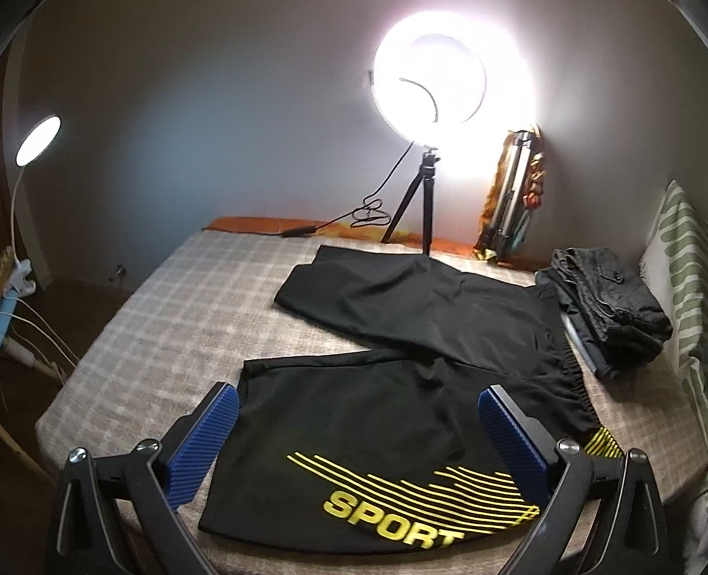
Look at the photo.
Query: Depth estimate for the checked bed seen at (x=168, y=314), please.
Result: about 14.2 inches
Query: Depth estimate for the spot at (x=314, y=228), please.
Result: about 22.8 inches
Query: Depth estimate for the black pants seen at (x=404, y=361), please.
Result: about 13.1 inches
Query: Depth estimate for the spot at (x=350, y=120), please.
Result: about 20.1 inches
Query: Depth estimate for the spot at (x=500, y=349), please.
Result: about 14.2 inches
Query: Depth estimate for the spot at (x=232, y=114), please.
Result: about 20.1 inches
